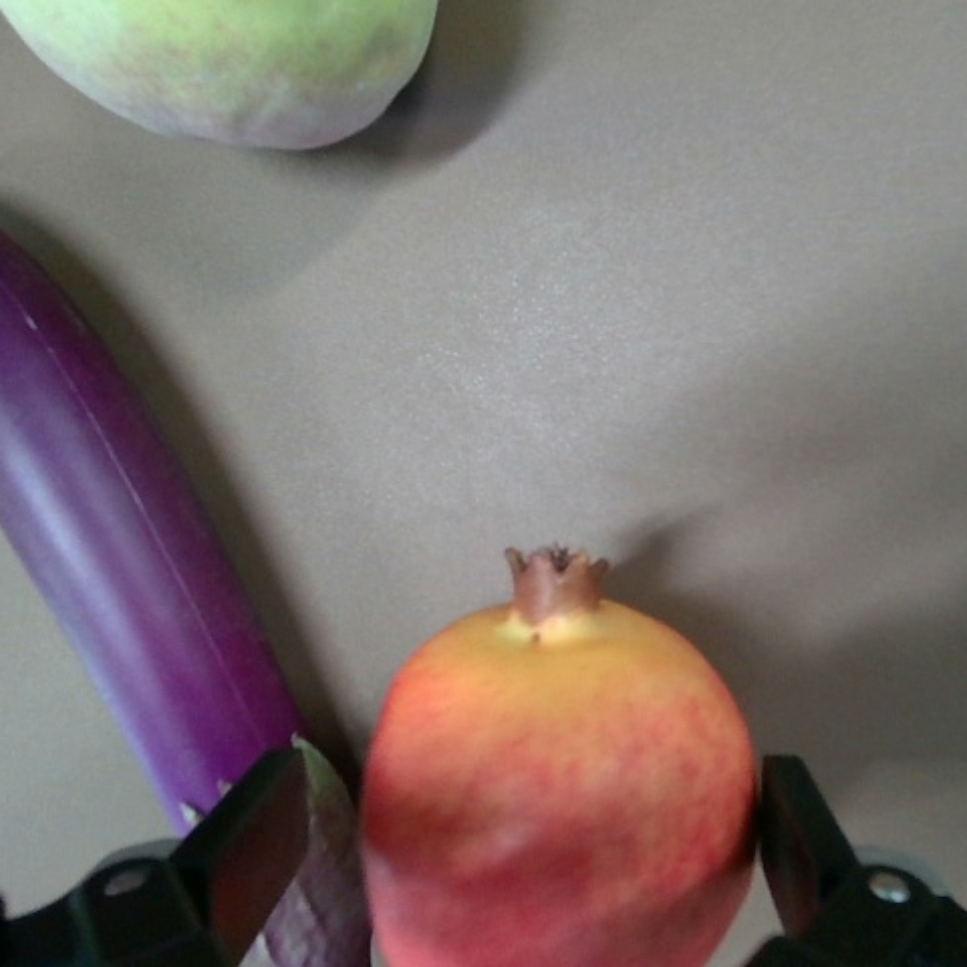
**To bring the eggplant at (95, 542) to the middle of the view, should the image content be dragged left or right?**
Right.

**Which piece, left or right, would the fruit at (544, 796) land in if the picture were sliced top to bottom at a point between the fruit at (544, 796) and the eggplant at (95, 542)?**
Right.

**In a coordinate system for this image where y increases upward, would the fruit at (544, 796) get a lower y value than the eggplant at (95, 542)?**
Yes.

